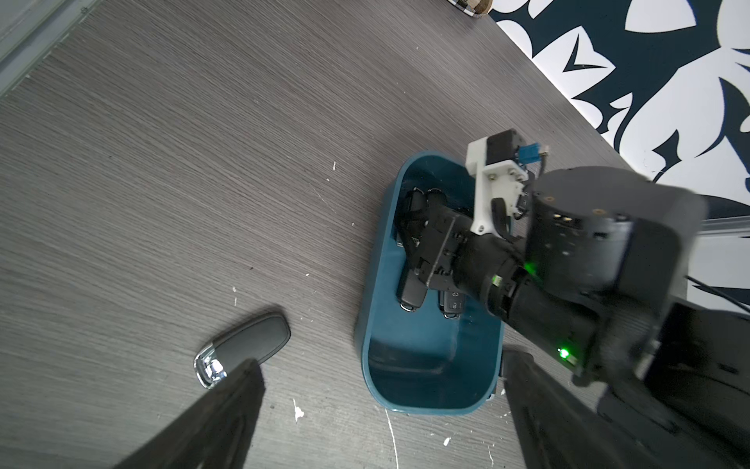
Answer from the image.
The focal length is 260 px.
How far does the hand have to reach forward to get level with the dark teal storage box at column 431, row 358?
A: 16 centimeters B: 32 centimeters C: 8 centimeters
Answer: A: 16 centimeters
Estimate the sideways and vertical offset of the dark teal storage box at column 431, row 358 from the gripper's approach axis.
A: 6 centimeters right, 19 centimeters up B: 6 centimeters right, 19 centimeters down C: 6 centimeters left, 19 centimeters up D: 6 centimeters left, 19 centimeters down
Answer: B: 6 centimeters right, 19 centimeters down
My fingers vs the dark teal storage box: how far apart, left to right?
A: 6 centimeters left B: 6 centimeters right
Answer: B: 6 centimeters right
